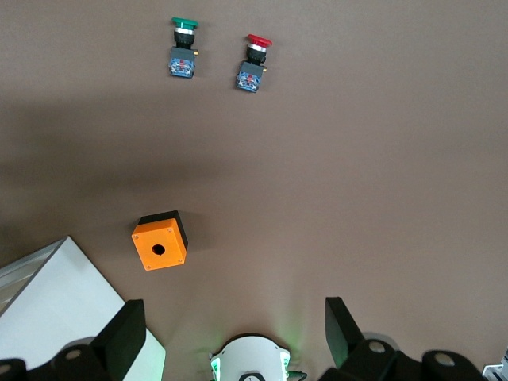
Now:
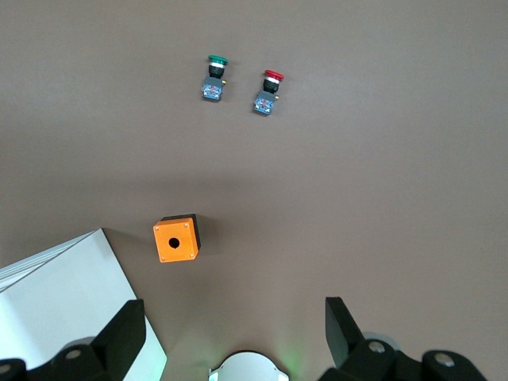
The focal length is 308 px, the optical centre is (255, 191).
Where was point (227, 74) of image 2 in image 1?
[199, 40]
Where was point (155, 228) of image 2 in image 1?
[133, 235]
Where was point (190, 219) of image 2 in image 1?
[173, 221]
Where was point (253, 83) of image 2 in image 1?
[233, 51]
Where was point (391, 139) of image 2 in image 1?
[398, 111]
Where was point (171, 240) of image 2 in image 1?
[154, 247]
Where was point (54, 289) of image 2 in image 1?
[25, 334]
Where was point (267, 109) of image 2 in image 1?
[254, 85]
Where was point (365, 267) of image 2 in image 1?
[365, 247]
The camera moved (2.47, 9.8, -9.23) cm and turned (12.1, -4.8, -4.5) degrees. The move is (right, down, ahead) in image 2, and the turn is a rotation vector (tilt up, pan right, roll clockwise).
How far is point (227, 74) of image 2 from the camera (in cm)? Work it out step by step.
In image 1: (199, 40)
Lens distortion: small
Corrected for the turn = (199, 40) rotated by (-12.1, 4.8, 4.5) degrees = (237, 113)
Parallax in y = 113 - 74 = 39 px
Pixels from centre = 113 - 191 = -78 px
Depth = (focal length * move down - pixels from centre * move ahead) / parallax = (308 * 9.8 - (-78) * (-9.23)) / 39 = (3018.4 - 719.94) / 39 = 2298.46 / 39 = 58.9 cm
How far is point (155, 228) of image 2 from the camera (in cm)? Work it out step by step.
In image 1: (133, 235)
Lens distortion: small
Corrected for the turn = (133, 235) rotated by (-12.1, 4.8, 4.5) degrees = (151, 293)
Parallax in y = 293 - 228 = 65 px
Pixels from centre = 293 - 191 = 102 px
Depth = (focal length * move down - pixels from centre * move ahead) / parallax = (308 * 9.8 - 102 * (-9.23)) / 65 = (3018.4 - (-941.46)) / 65 = 3959.86 / 65 = 60.9 cm
